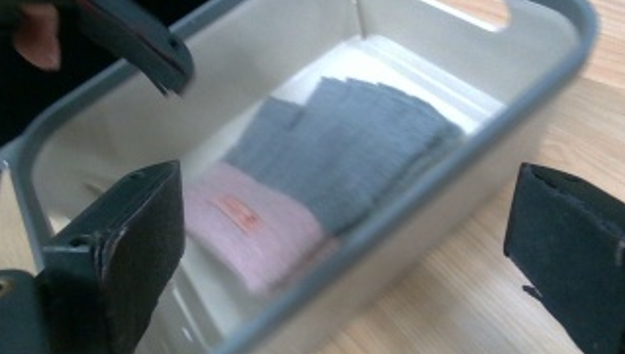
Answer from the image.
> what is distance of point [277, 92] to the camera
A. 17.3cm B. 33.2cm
B
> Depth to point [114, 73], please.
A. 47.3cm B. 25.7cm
B
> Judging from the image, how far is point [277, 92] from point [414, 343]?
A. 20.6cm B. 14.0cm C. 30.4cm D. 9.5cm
A
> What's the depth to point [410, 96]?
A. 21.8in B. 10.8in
B
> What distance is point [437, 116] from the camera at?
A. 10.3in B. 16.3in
A
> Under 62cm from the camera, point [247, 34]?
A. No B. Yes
B
